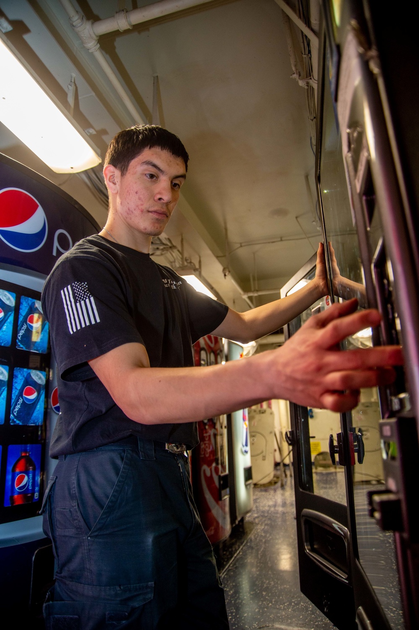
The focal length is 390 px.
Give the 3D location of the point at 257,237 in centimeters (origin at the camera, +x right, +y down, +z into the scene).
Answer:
(73, -118, 584)

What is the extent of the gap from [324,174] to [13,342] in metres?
1.54

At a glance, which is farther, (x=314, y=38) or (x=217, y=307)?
(x=314, y=38)

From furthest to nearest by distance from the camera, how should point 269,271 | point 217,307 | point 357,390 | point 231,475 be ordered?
point 269,271 > point 231,475 > point 217,307 > point 357,390

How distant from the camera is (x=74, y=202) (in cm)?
226

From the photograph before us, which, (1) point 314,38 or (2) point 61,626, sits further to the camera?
(1) point 314,38

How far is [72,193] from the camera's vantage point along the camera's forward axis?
403 cm

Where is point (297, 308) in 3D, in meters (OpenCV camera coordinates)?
(0.33, -0.02, 1.44)

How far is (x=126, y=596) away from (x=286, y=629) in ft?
5.95

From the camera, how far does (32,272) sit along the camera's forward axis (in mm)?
1908

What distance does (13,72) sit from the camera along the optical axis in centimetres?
190

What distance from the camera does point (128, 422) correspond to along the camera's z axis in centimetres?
96

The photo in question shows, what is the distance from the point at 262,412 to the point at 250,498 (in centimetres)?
349

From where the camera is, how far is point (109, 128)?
3.47 metres

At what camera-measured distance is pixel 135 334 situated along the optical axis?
2.79 feet

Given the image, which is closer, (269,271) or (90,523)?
(90,523)

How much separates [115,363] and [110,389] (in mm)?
55

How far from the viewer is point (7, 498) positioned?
1.67 metres

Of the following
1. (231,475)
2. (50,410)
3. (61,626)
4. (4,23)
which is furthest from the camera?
(231,475)

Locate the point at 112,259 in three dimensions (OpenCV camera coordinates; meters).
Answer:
(-0.26, -0.15, 1.05)

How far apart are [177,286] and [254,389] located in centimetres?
82

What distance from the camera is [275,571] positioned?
3031 millimetres

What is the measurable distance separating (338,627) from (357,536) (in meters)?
0.68
